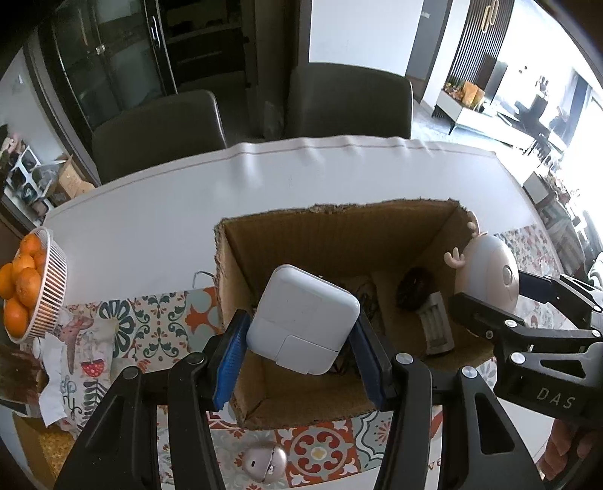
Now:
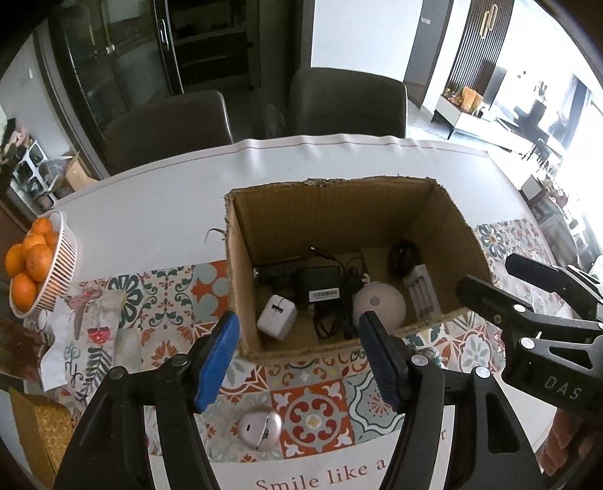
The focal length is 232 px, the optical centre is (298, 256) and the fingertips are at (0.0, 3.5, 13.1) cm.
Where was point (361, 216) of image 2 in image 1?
[373, 243]
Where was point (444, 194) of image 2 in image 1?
[466, 217]
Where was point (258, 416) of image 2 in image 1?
[263, 451]
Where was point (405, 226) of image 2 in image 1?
[420, 249]
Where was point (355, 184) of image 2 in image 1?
[370, 209]
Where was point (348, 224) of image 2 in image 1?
[358, 251]
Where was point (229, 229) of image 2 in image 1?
[220, 271]
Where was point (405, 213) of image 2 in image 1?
[422, 236]
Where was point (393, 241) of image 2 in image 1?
[406, 265]
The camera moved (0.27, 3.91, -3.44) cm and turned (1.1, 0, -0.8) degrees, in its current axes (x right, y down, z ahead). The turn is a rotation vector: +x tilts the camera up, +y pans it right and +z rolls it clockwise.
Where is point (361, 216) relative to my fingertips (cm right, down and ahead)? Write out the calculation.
In image 1: (373, 243)
Lens distortion: small
With the camera's turn undone = (373, 243) rotated by (-1.1, 0, 0.8) degrees = (373, 249)
Shift in y = 249 - 216 = 33 px
Pixels from centre = 249 - 256 = -7 px
Depth = (focal length · move down - pixels from centre · move ahead) / shift = (232 · 3.91 - (-7) · (-3.44)) / 33 = (907.12 - 24.08) / 33 = 883.04 / 33 = 26.8 cm
Right of the camera ≈ 7.5 cm
Down from the camera ≈ -4.7 cm
Offset = (right, down, depth) - fingertips = (7.5, -4.7, 26.8) - (0.0, 3.5, 13.1) = (7.5, -8.2, 13.7) cm
Between the fingers? no
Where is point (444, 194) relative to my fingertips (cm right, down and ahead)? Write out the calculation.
In image 1: (466, 217)
Lens distortion: too large to triangulate
Depth ≈ 22.1 cm
Right of the camera ≈ 16.7 cm
Down from the camera ≈ -7.1 cm
Offset = (right, down, depth) - fingertips = (16.7, -7.1, 22.1) - (0.0, 3.5, 13.1) = (16.7, -10.6, 9.0) cm
Between the fingers? no
